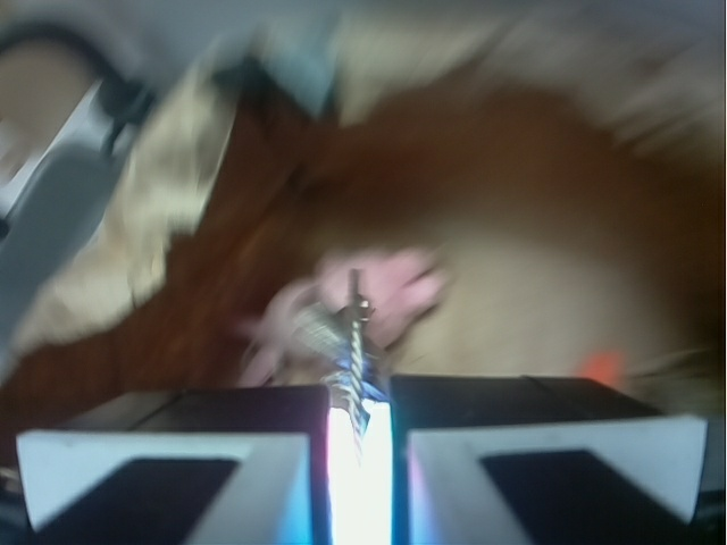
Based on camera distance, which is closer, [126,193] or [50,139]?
[126,193]

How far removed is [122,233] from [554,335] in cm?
18.1

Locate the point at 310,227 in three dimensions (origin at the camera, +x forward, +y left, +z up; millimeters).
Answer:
(210, 19, 28)

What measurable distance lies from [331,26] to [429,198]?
110 mm

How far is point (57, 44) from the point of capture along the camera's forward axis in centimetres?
19.4

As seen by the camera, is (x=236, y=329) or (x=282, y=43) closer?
(x=282, y=43)

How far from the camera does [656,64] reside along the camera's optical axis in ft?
0.302

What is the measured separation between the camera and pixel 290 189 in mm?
206

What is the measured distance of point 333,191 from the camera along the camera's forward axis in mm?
212

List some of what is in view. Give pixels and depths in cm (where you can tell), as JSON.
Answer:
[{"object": "keys", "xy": [357, 341]}, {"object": "pink plush toy", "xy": [381, 284], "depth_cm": 15.8}]

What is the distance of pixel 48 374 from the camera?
84 millimetres

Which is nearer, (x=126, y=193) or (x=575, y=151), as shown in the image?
(x=126, y=193)

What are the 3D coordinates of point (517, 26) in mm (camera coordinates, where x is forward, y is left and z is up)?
(96, -47, 69)

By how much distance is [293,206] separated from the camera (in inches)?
8.44

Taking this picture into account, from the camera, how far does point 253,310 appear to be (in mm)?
200

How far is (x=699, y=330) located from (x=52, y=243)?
44.8 centimetres

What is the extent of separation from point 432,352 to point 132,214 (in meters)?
0.140

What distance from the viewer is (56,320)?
0.083m
